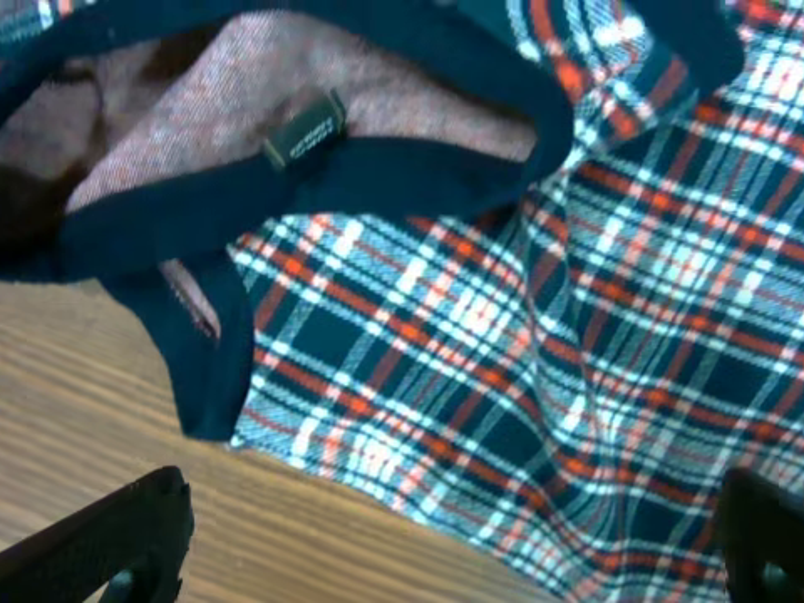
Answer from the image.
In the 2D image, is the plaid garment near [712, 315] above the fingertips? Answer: yes
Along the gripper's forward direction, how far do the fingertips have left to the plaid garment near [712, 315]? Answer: ~12.4cm
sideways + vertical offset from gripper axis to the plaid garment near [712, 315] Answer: right 10.4cm / down 2.9cm
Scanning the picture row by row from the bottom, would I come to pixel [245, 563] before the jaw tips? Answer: yes
